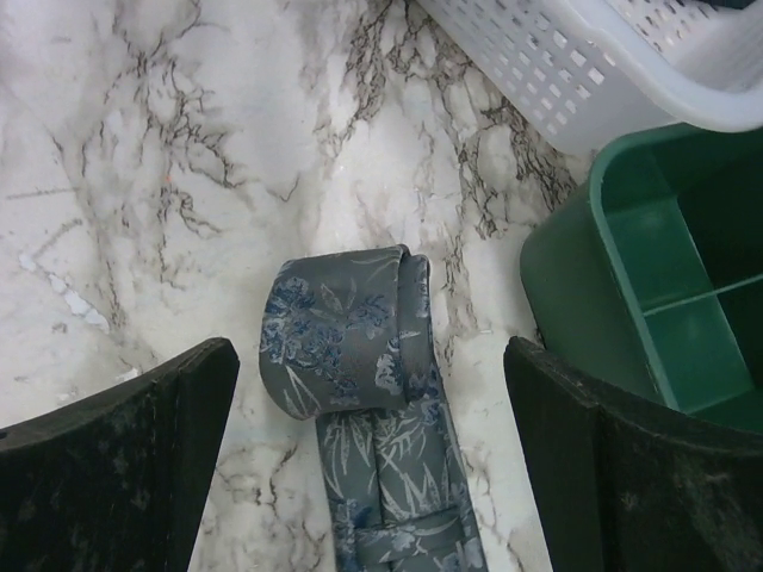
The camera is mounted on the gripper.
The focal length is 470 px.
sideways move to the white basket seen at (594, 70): Right: 0.09 meters.
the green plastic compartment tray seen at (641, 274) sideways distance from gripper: Right: 0.15 meters.
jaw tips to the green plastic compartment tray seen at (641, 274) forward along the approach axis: 0.09 meters.
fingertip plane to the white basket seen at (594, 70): 0.10 meters.
